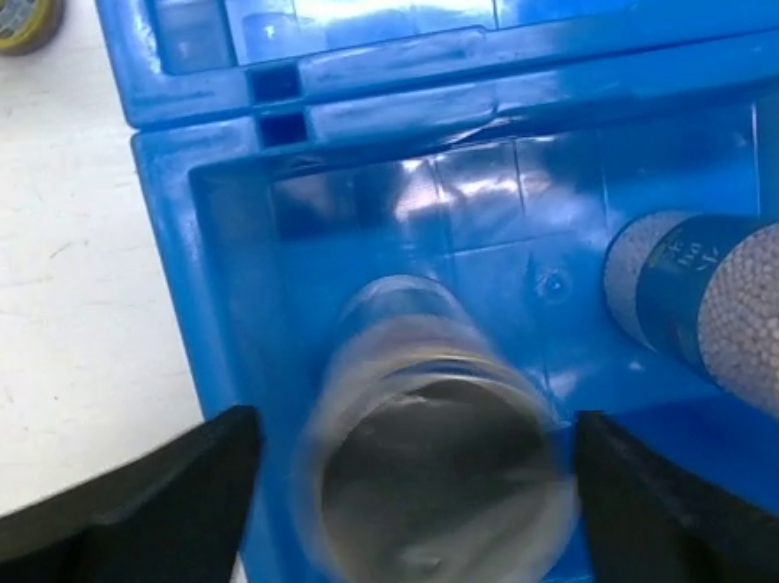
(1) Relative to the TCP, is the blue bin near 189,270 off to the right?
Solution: no
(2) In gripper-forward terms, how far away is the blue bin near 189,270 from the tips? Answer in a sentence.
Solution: Depth-wise, along the approach, the blue bin near 189,270 lies in front of the fingers by 4.3 centimeters.
